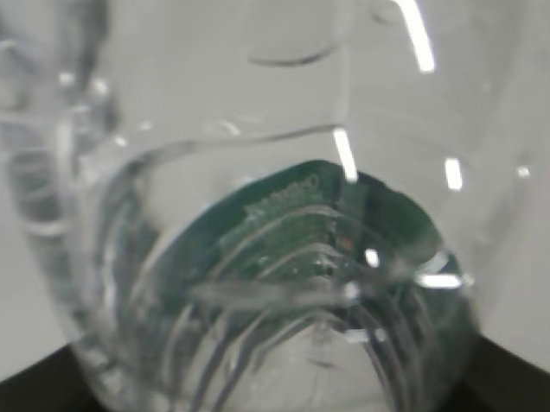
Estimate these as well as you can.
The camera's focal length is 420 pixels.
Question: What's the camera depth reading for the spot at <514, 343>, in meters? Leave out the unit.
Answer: 0.308

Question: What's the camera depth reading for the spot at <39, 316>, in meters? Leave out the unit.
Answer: 0.336

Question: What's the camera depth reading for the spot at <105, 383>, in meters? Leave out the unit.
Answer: 0.071

